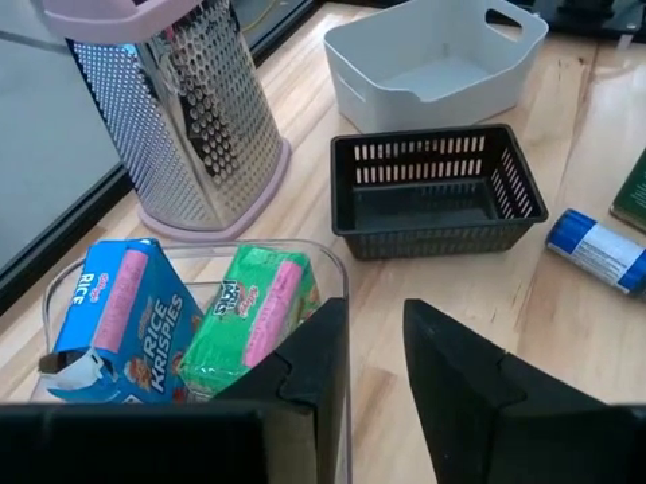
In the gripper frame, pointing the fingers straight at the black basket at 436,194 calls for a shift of 3.2 inches to the right and 1.5 inches down.
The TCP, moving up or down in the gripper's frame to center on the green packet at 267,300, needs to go 1.4 inches down.
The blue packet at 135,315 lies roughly 5.8 inches from the fingertips.
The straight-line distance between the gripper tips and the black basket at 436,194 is 12.3 inches.
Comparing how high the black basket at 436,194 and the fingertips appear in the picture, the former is higher.
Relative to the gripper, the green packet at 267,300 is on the left.
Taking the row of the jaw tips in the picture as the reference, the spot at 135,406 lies below it.
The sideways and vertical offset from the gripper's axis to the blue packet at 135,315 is 4.3 inches to the left and 1.9 inches down.
